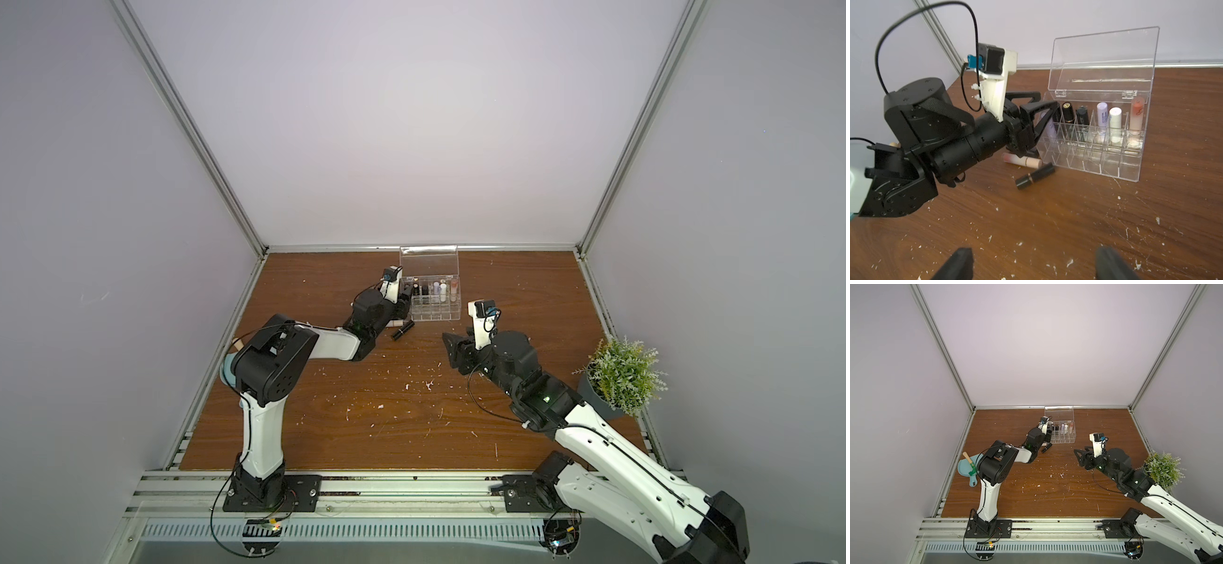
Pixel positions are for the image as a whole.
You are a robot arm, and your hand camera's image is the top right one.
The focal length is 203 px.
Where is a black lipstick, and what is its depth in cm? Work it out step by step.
Location: (1034, 176)
Opposite edges: (1016, 186), (1054, 165)
Size in pixels = √((1054 − 1016)² + (186 − 165)²) = 43 px
Real size ≈ 8.2 cm
Distance = focal length × real size ÷ size in pixels = 203 × 8.2 ÷ 43 = 38.7 cm
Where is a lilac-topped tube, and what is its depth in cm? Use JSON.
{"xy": [1051, 129], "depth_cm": 38.7}
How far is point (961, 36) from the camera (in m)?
0.729
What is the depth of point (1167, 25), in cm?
43.0
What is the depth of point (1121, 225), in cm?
31.1
